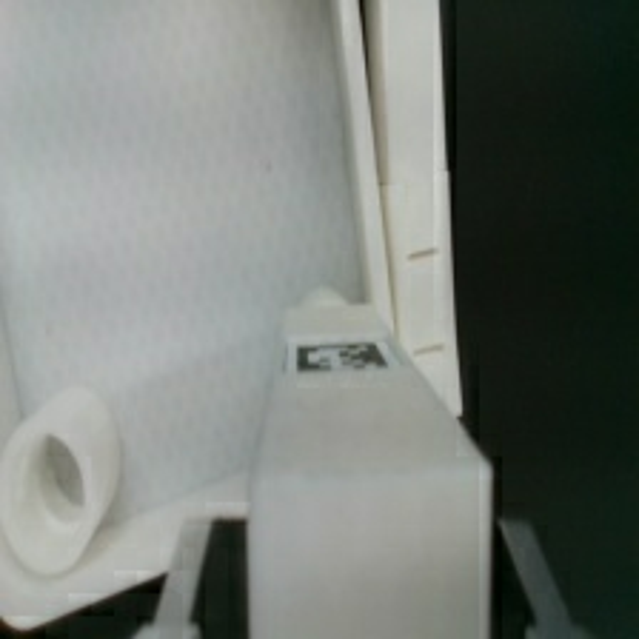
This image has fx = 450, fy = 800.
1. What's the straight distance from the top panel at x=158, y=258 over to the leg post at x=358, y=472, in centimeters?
Straight line: 13.3 cm.
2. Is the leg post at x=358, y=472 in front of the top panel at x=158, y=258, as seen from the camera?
Yes
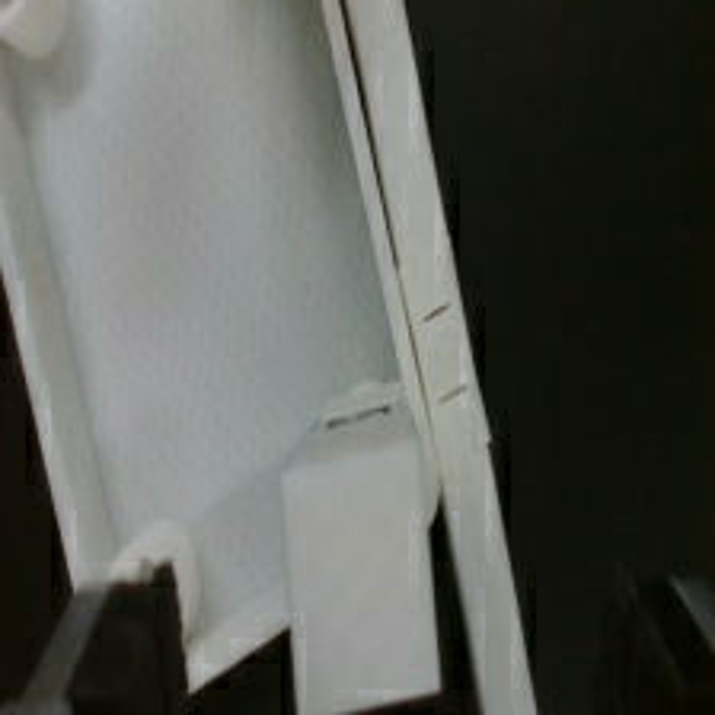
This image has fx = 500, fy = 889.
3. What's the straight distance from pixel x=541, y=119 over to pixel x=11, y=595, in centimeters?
Straight line: 27.7 cm.
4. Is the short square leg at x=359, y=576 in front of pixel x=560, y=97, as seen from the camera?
Yes
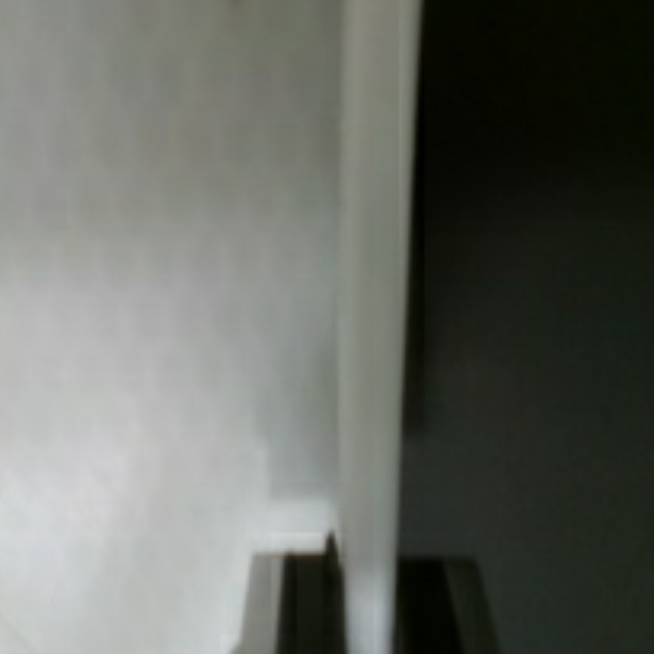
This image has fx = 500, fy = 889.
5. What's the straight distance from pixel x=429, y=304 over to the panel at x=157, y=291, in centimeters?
Straight line: 5.2 cm.
